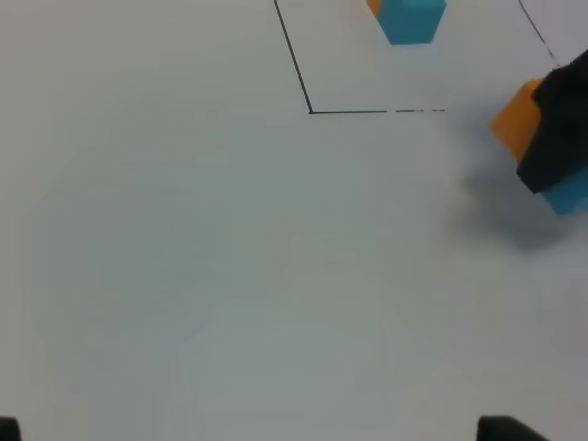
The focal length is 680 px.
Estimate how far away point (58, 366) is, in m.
0.356
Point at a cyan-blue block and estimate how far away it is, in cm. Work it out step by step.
Position in the image: (407, 21)
Edges: (379, 22), (438, 22)
Size in the image = 438 − 379 = 59 px
Actual size ≈ 4.9 cm
Depth = focal length × actual size / size in the image = 680 × 4.9 / 59 = 56.5 cm
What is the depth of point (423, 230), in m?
0.454
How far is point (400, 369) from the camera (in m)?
0.385
